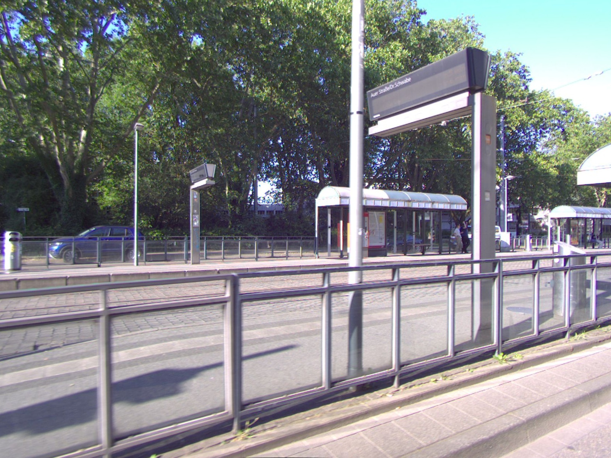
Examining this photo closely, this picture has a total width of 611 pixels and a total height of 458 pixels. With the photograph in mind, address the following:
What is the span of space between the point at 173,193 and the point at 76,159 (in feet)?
19.6

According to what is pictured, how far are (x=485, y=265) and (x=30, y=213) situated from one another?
24.9 meters

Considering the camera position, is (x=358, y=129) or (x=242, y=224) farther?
(x=242, y=224)

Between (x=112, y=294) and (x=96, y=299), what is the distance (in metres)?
0.56

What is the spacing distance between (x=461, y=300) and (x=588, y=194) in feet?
259

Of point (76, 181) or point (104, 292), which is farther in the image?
point (76, 181)

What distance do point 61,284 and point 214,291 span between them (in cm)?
392

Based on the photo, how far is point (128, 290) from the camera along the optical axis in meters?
8.92

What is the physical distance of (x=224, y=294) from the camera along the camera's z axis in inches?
339

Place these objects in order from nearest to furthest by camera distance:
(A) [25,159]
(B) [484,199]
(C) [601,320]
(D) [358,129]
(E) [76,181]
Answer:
(D) [358,129]
(B) [484,199]
(C) [601,320]
(E) [76,181]
(A) [25,159]

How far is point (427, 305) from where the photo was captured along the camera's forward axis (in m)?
5.97

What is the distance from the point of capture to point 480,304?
167 inches

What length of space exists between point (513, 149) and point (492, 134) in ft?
151

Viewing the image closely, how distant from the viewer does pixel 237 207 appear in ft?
91.8

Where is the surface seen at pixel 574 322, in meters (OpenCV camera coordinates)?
(3.24, 1.09, 4.71)

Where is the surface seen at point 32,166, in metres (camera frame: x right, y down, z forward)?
(-17.66, -3.85, 23.48)

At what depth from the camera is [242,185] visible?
2390cm

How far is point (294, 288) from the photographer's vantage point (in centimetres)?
951

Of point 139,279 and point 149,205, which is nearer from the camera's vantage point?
point 139,279

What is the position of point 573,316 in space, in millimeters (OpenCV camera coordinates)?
(3599, 1131, 5241)

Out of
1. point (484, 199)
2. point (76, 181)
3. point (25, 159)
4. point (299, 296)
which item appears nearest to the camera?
point (484, 199)

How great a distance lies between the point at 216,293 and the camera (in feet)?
28.0

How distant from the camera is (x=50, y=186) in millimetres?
22010
